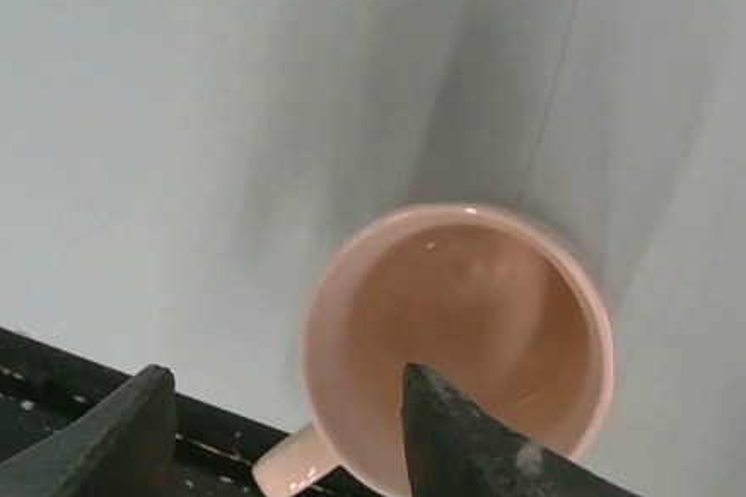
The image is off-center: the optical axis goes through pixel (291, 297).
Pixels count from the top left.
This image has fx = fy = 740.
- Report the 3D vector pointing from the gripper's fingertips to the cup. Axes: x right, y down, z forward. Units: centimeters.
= (6.2, -1.9, 13.0)
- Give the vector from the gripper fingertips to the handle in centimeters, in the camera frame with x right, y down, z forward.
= (0.3, 3.5, 8.2)
